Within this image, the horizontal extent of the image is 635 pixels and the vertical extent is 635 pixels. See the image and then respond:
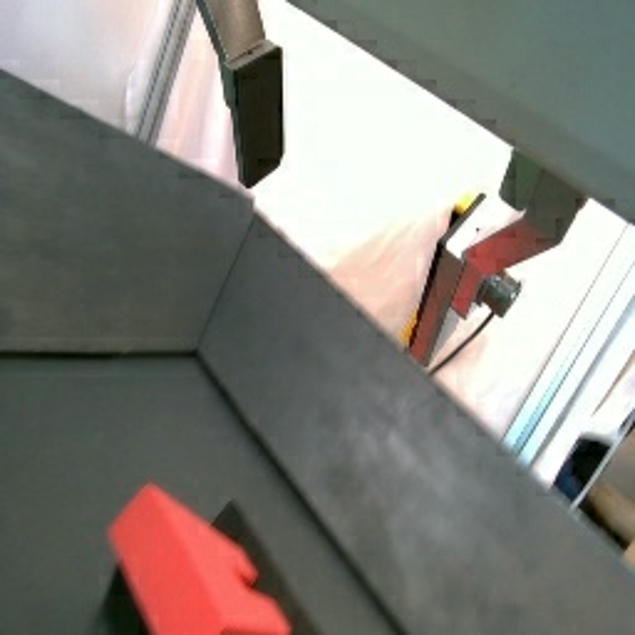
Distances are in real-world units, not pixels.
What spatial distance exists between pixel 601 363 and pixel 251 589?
0.450m

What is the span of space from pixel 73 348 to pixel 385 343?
14.67 inches

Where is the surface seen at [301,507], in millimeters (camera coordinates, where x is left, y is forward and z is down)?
(10, 438, 159)

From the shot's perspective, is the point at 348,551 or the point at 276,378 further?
the point at 276,378

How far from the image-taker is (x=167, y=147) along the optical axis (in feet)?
3.147

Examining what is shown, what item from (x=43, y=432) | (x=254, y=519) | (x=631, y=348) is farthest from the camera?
(x=631, y=348)

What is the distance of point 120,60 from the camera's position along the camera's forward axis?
2.996ft

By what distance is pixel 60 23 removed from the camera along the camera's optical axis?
816 mm

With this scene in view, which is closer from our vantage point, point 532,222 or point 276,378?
point 532,222

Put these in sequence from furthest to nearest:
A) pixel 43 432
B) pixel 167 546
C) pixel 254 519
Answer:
pixel 254 519, pixel 43 432, pixel 167 546

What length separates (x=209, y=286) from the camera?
564mm

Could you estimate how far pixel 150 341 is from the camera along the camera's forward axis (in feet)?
1.557

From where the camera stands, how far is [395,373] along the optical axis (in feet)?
1.672

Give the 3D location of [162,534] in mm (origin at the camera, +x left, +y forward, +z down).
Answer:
(67, 174, 73)

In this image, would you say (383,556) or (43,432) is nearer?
(43,432)

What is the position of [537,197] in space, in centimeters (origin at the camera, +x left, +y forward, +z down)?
(-5.0, 8.5, -2.0)

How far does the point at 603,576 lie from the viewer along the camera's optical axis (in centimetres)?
38.9

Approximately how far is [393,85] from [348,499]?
493 millimetres

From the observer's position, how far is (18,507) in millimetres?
268

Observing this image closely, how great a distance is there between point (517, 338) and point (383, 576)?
0.317 metres

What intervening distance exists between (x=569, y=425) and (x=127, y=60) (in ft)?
3.437

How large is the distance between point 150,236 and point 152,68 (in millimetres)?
610

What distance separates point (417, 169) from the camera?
1.999 ft
